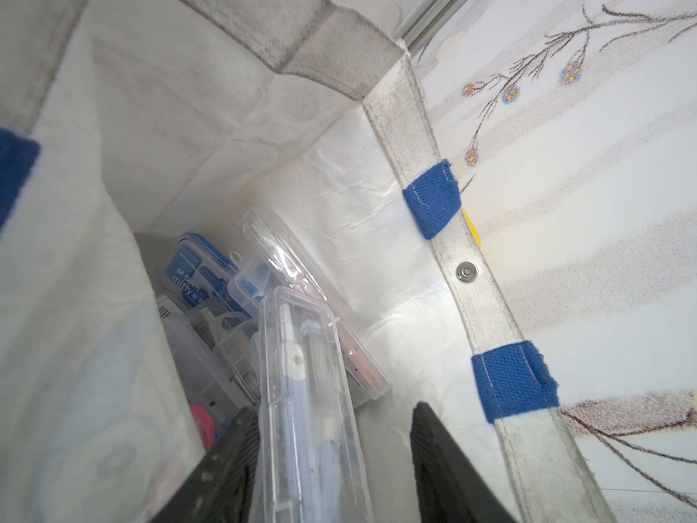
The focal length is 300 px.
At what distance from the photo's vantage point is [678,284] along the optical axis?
0.26 metres

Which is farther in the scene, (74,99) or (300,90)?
(300,90)

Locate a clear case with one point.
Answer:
[192,272]

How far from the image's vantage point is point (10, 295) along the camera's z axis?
0.06 metres

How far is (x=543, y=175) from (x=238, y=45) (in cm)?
36.1

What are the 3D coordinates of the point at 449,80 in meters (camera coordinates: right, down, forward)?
(0.154, -0.261, 0.471)

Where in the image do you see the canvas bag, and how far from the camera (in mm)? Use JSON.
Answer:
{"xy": [220, 111], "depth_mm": 121}

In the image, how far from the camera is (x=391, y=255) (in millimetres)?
200

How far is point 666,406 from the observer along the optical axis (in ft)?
0.84

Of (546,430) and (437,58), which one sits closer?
(546,430)

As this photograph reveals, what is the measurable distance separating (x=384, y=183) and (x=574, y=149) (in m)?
0.28

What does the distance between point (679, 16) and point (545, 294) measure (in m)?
0.27

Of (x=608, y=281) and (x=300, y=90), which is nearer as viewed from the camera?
(x=300, y=90)

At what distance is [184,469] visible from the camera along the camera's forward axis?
0.317 feet

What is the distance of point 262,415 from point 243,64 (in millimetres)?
127

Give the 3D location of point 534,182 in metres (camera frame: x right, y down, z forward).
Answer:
(0.212, -0.085, 0.359)

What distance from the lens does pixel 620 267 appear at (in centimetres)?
29.2

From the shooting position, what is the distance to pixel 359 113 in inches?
6.37

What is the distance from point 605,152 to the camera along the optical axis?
1.041 feet
